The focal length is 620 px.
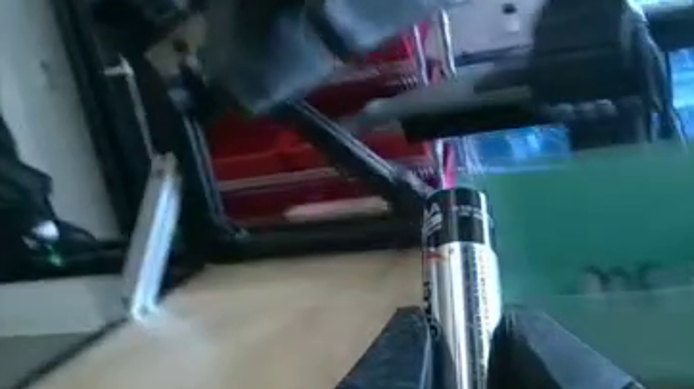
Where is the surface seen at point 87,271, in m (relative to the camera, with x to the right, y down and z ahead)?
(-0.262, 0.079, 0.656)

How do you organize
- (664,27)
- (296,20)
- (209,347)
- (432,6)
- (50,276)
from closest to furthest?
(432,6)
(296,20)
(209,347)
(50,276)
(664,27)

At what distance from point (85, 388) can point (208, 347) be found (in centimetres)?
7.5

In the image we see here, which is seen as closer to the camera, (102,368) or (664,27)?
(102,368)

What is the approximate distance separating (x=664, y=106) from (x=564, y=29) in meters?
0.092

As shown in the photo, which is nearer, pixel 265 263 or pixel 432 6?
pixel 432 6

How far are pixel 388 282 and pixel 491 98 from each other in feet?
1.727

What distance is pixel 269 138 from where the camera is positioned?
2.334m

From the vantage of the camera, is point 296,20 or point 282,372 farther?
point 282,372

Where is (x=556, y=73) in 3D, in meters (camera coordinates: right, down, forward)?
(0.148, -0.085, 0.429)

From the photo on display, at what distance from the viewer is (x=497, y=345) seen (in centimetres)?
9.1

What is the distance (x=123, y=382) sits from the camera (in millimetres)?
385

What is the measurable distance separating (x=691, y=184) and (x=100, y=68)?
101.27 inches

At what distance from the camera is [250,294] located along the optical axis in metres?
0.492

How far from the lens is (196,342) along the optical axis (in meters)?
0.420

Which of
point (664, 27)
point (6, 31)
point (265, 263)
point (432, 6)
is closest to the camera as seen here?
point (432, 6)

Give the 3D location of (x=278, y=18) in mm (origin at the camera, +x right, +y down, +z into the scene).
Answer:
(-17, -45, 164)

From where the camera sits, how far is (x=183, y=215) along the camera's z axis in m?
0.576

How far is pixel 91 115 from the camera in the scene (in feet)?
8.624

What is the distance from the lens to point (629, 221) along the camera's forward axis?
35.3 centimetres

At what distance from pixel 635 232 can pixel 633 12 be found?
0.527 ft

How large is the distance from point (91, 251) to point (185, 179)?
0.556ft

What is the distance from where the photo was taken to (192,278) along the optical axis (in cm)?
56.6
